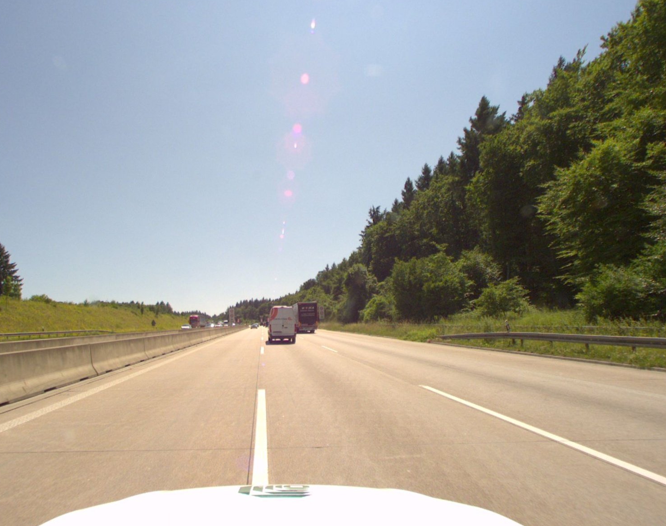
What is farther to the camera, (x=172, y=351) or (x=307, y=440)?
(x=172, y=351)

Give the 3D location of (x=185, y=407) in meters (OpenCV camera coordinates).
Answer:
(-2.72, 2.59, 7.44)

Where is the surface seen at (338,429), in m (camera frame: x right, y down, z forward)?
(0.06, 2.26, 5.85)

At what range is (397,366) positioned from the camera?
46.8 feet

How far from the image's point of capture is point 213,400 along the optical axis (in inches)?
315

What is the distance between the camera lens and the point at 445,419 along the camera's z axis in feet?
21.7

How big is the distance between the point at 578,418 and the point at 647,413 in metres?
1.27

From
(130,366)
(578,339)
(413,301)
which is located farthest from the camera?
(413,301)

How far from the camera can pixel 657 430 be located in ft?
20.2

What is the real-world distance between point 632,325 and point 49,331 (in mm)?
60142

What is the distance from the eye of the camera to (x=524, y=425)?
20.6ft

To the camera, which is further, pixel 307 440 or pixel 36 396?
pixel 36 396

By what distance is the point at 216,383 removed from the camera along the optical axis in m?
10.5

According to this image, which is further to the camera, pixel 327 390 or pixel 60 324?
pixel 60 324

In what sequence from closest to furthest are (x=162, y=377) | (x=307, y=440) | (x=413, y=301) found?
1. (x=307, y=440)
2. (x=162, y=377)
3. (x=413, y=301)

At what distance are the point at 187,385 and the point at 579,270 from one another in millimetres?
29126

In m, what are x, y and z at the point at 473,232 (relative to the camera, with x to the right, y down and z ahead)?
(24.48, -4.98, 84.81)

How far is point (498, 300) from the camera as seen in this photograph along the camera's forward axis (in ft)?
107

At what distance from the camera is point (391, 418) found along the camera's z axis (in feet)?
21.7

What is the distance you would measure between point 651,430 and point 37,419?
8.91m

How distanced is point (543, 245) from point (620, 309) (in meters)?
36.0

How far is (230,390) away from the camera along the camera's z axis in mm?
9324

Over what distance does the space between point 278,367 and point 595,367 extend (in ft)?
31.0
